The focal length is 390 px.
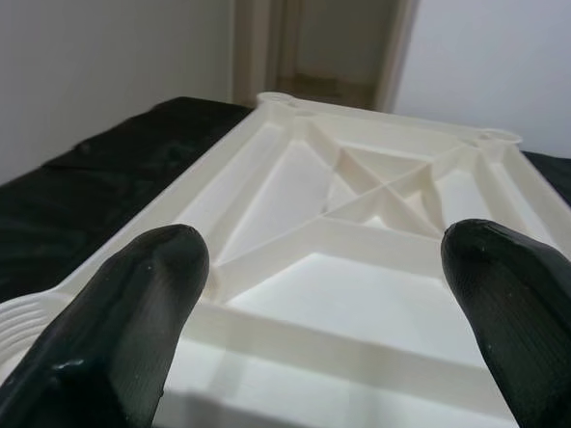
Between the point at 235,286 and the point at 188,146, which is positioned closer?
the point at 235,286

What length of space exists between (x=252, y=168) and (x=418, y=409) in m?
0.256

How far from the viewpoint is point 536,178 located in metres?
0.376

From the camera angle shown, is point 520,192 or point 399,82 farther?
point 399,82

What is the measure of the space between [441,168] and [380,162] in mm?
68

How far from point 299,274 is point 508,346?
0.195 meters

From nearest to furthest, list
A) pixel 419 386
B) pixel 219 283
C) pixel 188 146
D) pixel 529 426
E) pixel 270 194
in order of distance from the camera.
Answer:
pixel 529 426
pixel 419 386
pixel 219 283
pixel 270 194
pixel 188 146

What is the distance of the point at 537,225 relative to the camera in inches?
12.88

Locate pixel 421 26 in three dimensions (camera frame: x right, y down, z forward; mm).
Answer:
(185, -256, 524)

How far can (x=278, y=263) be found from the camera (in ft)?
0.869

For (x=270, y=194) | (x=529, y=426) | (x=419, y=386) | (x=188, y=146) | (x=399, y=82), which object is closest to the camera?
(x=529, y=426)

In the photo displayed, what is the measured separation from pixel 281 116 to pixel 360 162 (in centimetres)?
15.7

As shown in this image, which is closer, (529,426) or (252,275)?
(529,426)

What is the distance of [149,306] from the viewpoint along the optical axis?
0.228 ft

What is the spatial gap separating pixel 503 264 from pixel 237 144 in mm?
357

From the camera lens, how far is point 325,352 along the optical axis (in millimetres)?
191

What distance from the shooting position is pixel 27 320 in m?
0.178

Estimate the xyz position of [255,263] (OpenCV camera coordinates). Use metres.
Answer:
(-0.019, 0.032, 0.252)

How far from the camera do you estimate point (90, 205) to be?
1.076 ft

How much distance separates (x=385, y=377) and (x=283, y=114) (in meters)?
0.377

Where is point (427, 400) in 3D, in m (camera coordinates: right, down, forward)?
(0.065, 0.086, 0.178)

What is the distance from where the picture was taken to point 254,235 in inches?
11.38

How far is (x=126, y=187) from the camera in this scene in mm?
356
